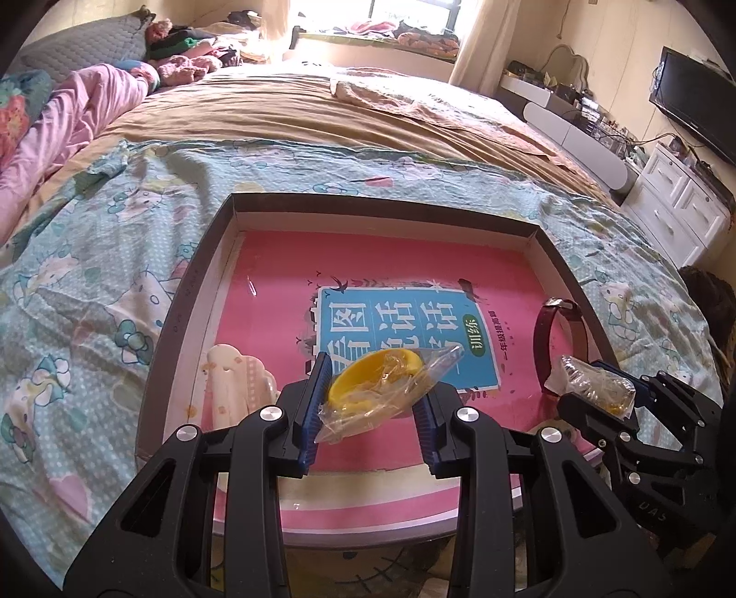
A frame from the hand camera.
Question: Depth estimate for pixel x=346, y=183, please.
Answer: It's roughly 31.4 cm from the lens.

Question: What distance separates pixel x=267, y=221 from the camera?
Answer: About 22.4 cm.

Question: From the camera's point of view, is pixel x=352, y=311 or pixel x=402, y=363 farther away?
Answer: Pixel x=352, y=311.

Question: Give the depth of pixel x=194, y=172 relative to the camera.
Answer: 28.6 cm or so.

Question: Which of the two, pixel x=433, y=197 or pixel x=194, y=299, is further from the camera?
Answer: The farther one is pixel x=433, y=197.

